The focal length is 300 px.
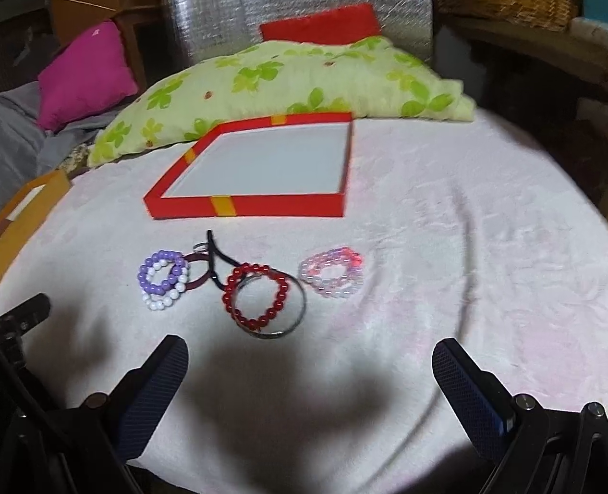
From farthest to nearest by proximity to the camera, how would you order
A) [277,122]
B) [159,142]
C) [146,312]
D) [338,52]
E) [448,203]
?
[338,52] > [159,142] > [277,122] > [448,203] > [146,312]

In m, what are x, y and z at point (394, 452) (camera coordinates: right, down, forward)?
(0.062, 0.142, 0.160)

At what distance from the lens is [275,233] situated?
12.34 inches

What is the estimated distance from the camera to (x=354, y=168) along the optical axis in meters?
0.39

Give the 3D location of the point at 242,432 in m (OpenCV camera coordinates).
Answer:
(-0.045, 0.134, 0.180)

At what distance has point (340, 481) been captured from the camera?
6.05 inches

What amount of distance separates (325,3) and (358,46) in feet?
1.13

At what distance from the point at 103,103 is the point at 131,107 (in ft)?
0.82

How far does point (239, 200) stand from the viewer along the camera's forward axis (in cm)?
32.4

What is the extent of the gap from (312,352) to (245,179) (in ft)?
0.88

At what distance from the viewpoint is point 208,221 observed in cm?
34.5

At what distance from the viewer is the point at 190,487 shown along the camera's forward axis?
0.16 metres

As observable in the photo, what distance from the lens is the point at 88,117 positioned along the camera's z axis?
28.10 inches

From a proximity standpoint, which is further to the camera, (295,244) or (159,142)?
(159,142)

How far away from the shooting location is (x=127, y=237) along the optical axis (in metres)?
0.35

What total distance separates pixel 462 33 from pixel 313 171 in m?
0.81

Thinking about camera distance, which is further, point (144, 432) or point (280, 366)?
point (280, 366)
